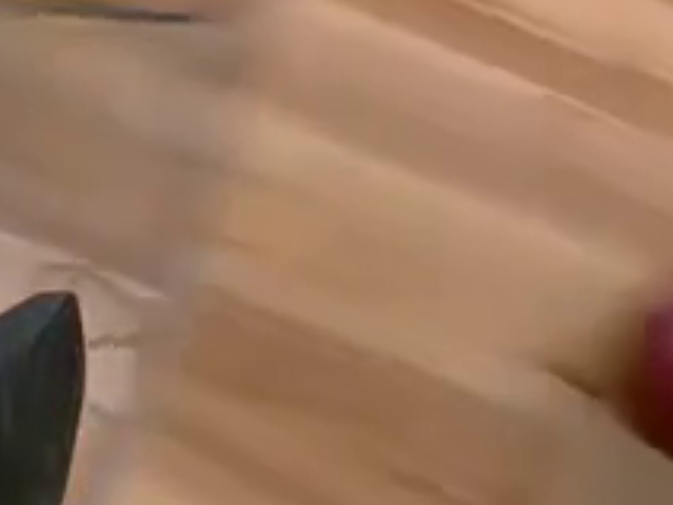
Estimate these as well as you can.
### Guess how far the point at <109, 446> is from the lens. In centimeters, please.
33.6

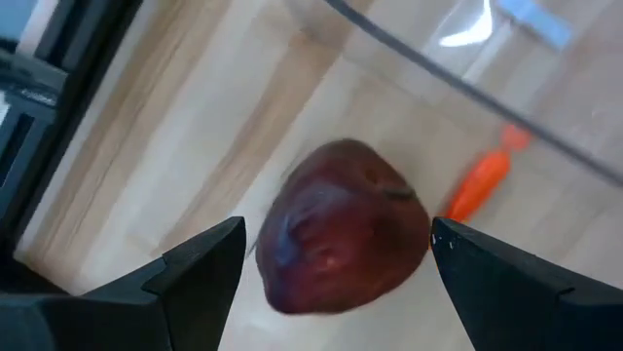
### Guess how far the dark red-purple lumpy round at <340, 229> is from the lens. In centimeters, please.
10.4

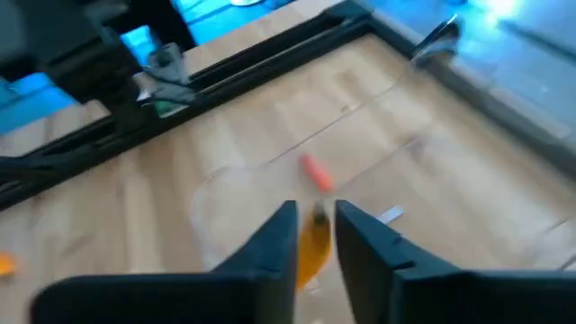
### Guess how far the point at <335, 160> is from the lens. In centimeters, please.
33.1

